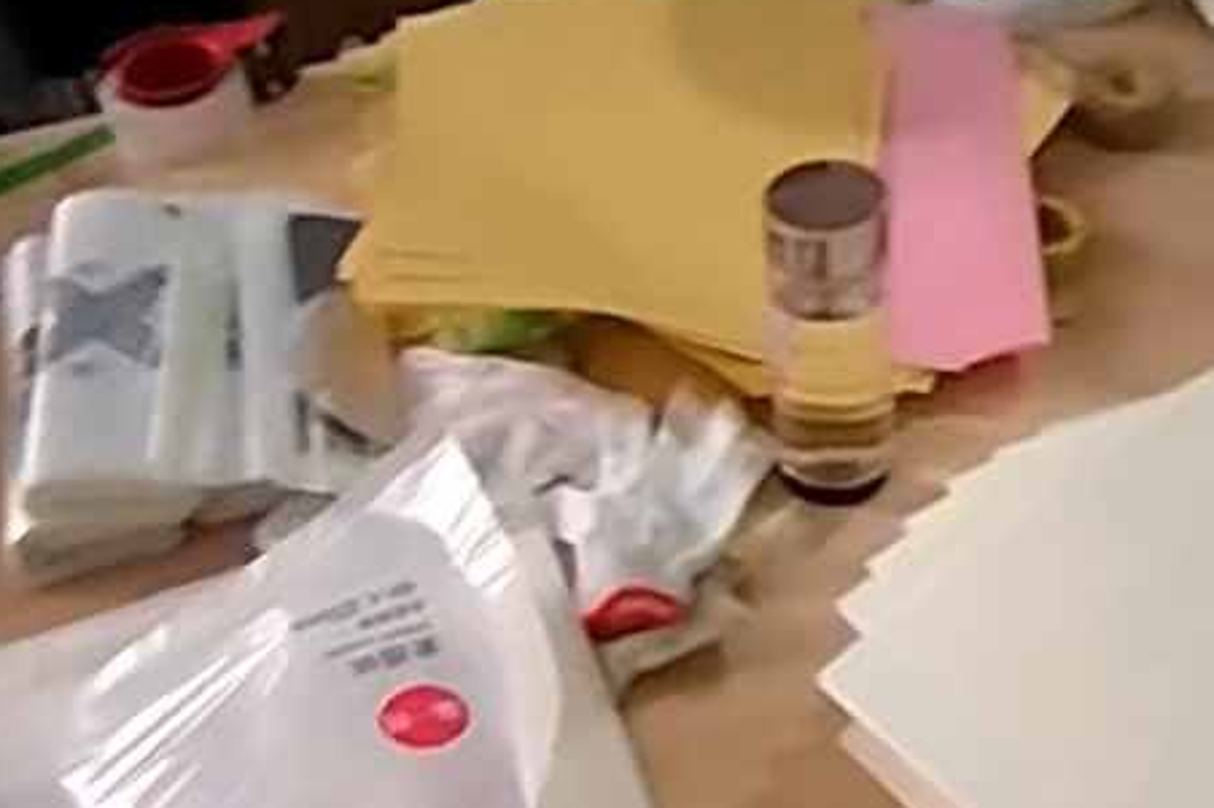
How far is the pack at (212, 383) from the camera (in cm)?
103.3
